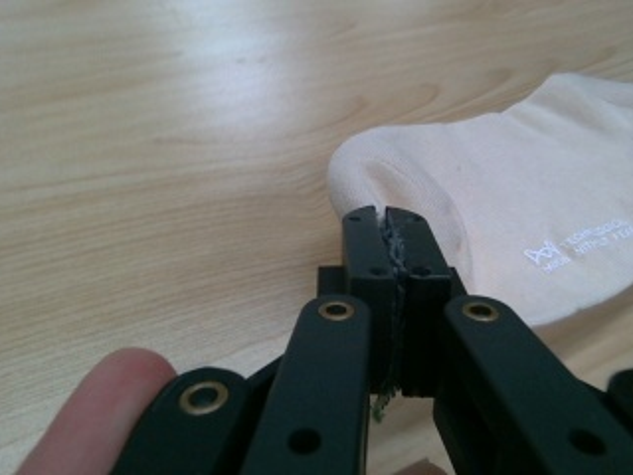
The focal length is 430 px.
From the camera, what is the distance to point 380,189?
0.12 metres

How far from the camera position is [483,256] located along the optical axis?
0.12 metres

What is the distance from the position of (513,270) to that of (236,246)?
0.308 feet

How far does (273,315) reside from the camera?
0.476 feet

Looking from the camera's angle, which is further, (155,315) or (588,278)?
(155,315)

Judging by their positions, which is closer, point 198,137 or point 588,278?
point 588,278

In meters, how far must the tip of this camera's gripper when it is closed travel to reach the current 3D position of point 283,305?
0.05

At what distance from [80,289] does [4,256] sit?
0.03 meters

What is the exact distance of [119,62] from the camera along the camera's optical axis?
8.24 inches

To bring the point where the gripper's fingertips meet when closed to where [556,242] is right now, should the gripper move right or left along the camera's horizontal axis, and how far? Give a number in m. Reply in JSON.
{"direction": "right", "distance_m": 0.058}

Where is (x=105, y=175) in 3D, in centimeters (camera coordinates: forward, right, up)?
(17.2, -8.2, 2.4)

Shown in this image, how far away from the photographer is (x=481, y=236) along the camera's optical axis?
0.13 metres

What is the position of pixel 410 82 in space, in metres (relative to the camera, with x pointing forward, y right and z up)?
(0.220, 0.049, 0.081)

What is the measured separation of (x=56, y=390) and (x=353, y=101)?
16.5 cm

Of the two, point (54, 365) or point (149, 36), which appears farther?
point (149, 36)

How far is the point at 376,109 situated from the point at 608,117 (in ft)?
0.32

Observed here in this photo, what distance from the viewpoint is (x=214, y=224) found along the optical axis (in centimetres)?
16.3

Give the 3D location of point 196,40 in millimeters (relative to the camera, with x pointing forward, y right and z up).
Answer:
(224, -61, 101)

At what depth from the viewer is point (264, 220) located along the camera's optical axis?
16.6cm

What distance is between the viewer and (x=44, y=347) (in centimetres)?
13.4

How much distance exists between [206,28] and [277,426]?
0.754 ft

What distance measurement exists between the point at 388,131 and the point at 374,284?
78 millimetres

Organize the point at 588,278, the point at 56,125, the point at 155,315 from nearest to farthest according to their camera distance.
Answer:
the point at 588,278
the point at 155,315
the point at 56,125

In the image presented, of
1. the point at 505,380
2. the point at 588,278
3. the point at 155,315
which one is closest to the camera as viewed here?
the point at 505,380

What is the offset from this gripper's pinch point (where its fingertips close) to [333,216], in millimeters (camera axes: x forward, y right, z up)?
(57, -9, 16)

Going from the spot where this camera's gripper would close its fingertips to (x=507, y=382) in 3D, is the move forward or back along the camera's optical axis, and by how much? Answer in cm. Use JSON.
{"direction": "back", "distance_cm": 5.7}

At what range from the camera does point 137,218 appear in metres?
0.16
